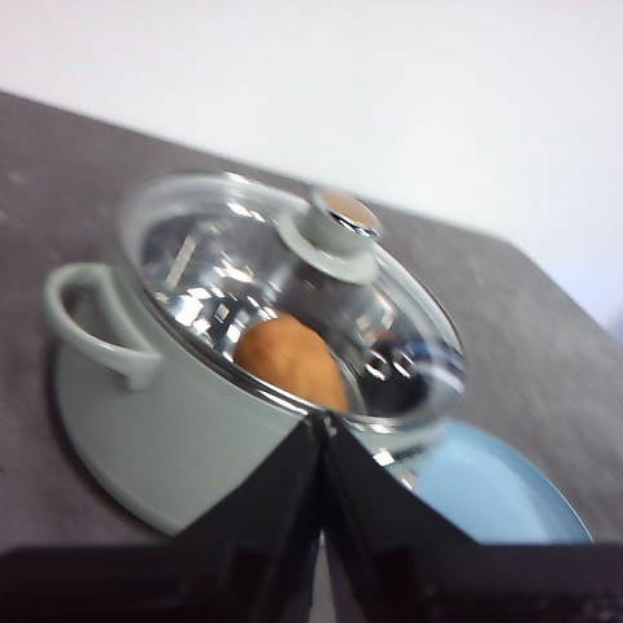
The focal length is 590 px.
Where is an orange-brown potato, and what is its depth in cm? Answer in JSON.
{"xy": [288, 361], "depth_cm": 36.9}
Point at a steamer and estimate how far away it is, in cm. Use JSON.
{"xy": [218, 377], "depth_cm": 27.2}
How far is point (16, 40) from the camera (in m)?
0.675
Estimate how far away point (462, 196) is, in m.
1.073
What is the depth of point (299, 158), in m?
0.917
